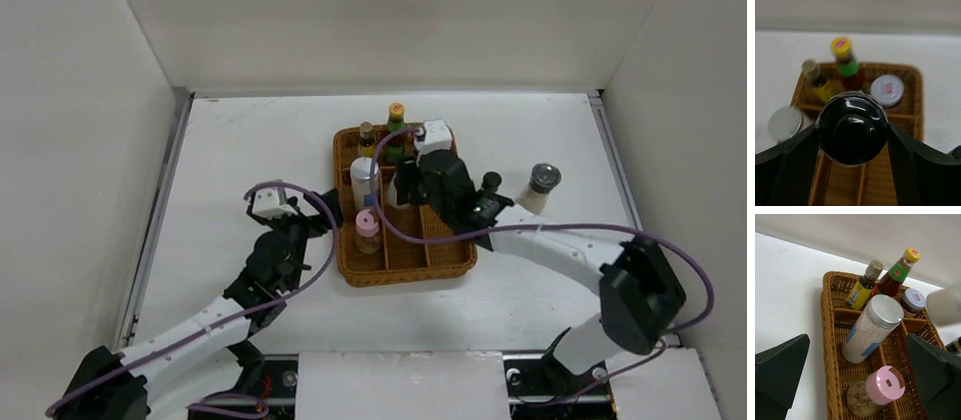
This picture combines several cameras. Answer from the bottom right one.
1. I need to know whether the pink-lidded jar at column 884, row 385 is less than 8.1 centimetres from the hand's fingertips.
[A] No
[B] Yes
A
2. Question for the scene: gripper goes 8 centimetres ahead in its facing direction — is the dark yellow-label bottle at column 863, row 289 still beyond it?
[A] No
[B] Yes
B
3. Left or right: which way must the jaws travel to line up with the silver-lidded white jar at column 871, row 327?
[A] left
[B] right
B
